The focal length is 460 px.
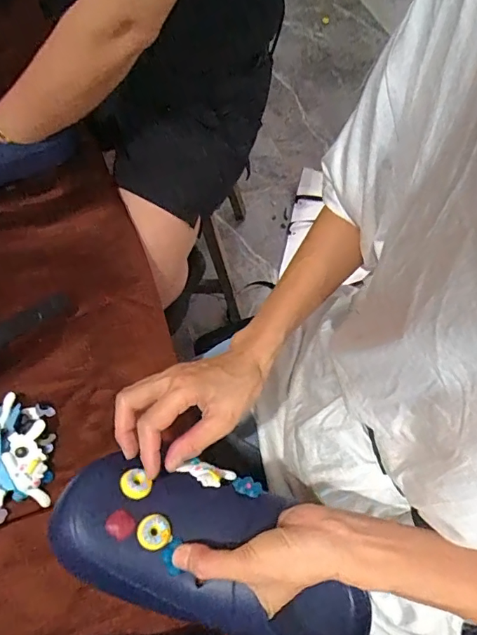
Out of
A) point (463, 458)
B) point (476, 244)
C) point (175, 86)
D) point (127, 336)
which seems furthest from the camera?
point (175, 86)

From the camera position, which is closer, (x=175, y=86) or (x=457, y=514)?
(x=457, y=514)

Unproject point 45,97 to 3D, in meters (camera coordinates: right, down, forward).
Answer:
(-0.233, -0.266, 0.558)

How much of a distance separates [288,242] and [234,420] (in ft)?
3.524

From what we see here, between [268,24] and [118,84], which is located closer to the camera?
[118,84]

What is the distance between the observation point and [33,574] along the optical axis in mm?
425

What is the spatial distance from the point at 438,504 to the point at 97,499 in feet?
0.802

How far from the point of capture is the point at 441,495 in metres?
0.281

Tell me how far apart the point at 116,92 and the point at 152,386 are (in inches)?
16.17

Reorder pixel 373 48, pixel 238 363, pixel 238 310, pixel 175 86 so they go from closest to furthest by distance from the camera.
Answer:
pixel 238 363 < pixel 175 86 < pixel 238 310 < pixel 373 48

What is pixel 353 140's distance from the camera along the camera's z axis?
389 mm

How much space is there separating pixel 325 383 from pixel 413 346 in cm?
21.9

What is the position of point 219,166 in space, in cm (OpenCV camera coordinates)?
(-2.9, -23.9, 73.2)

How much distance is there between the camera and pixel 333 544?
32.6cm

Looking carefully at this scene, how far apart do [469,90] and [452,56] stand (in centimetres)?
2.9

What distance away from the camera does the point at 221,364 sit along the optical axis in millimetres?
396

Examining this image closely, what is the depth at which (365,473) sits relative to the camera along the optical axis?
0.432 metres

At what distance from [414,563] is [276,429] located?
0.838 ft

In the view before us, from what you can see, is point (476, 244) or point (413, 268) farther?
point (413, 268)

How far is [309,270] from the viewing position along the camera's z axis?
441mm

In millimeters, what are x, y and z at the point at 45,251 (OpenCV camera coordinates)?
(-247, -84, 593)

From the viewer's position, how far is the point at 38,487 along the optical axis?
1.479 ft

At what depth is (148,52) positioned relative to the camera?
1.788 ft
